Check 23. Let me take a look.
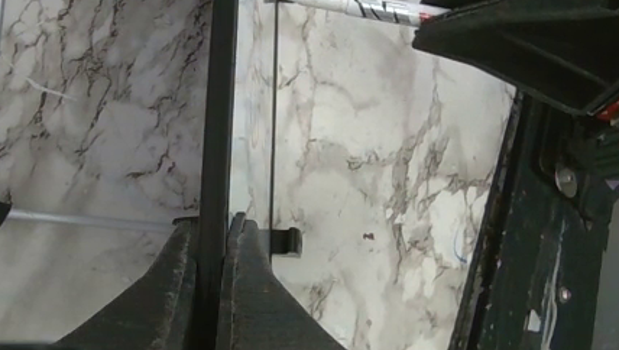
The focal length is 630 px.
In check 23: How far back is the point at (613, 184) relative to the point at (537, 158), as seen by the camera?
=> That's about 8.5 cm.
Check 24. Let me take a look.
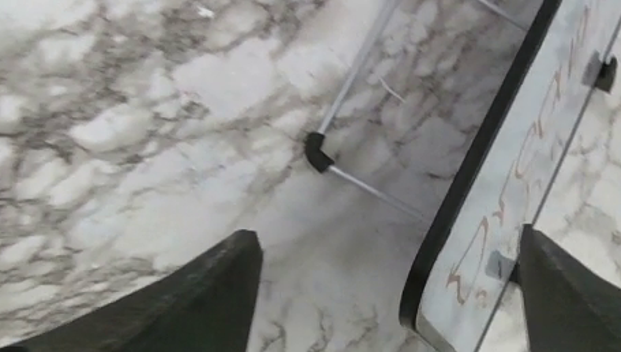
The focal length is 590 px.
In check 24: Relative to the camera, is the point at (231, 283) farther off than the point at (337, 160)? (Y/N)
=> N
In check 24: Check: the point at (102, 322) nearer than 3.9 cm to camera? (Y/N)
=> N
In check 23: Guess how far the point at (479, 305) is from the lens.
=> Approximately 46.1 cm.
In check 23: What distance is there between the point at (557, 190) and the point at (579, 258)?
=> Best guess: 5.9 cm.
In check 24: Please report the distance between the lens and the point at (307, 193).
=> It's roughly 35.5 cm from the lens.
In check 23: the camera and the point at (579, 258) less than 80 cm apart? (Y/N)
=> Y
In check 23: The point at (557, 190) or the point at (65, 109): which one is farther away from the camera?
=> I'd go with the point at (557, 190).
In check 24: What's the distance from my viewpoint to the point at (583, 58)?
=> Approximately 29.1 cm.
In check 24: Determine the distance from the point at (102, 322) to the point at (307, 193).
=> approx 26.0 cm
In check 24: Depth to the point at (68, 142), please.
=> It's about 33.2 cm away.
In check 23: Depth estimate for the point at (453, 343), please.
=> Depth: 43.5 cm.
